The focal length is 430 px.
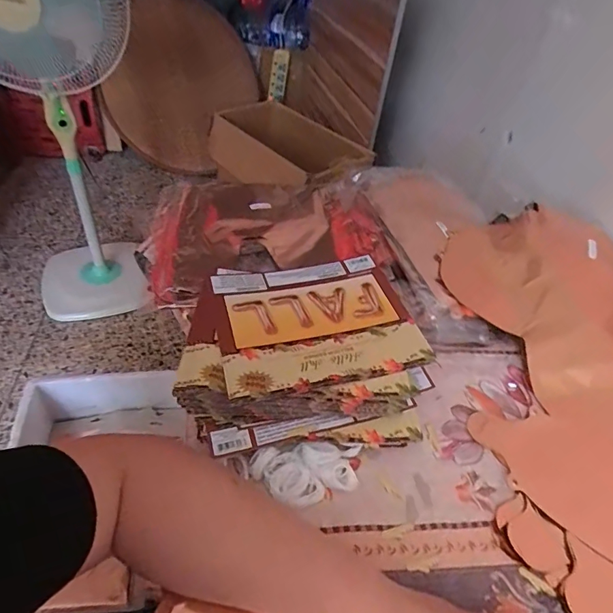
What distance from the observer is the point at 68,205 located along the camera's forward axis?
1.597m

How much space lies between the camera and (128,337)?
1309 mm

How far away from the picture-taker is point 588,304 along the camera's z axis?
0.513 metres

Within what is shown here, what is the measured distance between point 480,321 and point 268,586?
35.5cm

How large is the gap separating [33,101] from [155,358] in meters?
0.983

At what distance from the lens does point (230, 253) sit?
22.13 inches

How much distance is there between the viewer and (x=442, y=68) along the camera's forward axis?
1.209 m

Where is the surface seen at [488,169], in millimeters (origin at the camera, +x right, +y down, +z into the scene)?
(393, -295, 934)

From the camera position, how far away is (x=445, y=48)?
1161 mm

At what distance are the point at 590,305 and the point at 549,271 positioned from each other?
0.198ft

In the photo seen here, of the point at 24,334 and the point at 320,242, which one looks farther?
the point at 24,334

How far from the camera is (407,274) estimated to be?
0.525m

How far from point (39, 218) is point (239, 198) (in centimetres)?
134.2

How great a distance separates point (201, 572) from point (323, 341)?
214 mm

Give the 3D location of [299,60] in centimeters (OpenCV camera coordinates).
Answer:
(-3.1, -106.0, 186.8)

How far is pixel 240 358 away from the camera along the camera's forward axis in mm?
394

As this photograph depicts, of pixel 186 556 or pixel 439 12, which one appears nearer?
pixel 186 556

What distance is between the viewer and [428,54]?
1183 mm

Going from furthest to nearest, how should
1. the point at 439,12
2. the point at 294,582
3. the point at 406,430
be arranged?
the point at 439,12 → the point at 406,430 → the point at 294,582

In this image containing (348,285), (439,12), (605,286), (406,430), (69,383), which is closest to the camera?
(406,430)

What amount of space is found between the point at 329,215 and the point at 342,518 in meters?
0.399

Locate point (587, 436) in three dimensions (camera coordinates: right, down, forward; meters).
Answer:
(0.283, 0.131, 0.436)

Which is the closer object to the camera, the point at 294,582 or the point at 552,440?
the point at 294,582
